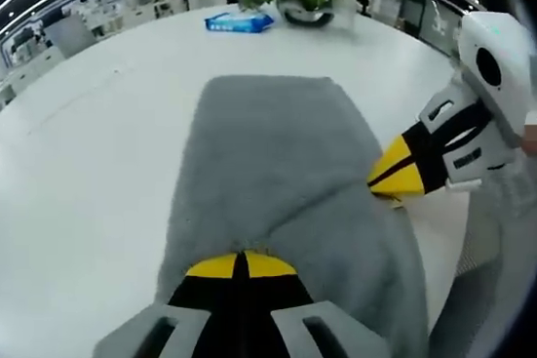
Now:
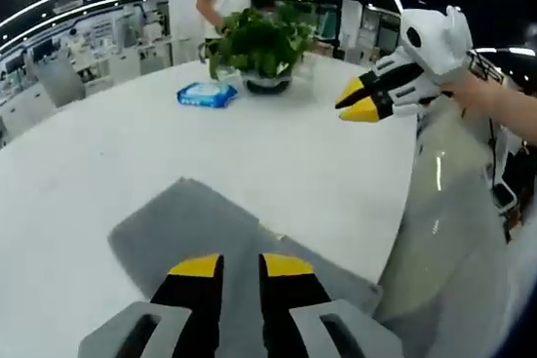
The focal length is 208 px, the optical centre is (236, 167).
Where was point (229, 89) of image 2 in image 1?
[265, 17]
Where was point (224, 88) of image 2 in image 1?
[260, 15]
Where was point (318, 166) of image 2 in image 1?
[381, 89]
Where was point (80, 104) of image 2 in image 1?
[92, 47]
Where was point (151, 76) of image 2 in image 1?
[170, 18]
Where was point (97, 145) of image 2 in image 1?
[110, 71]
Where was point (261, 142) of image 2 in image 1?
[313, 60]
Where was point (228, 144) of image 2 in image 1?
[275, 58]
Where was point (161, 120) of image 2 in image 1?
[188, 42]
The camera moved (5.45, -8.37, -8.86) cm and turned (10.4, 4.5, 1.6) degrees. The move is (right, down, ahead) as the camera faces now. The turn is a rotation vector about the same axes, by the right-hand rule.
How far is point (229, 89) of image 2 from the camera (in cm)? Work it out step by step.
In image 1: (265, 17)
Lens distortion: too large to triangulate
Depth ≈ 61.8 cm
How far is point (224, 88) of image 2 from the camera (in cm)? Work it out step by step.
In image 1: (260, 15)
Lens distortion: too large to triangulate
Depth ≈ 61.7 cm
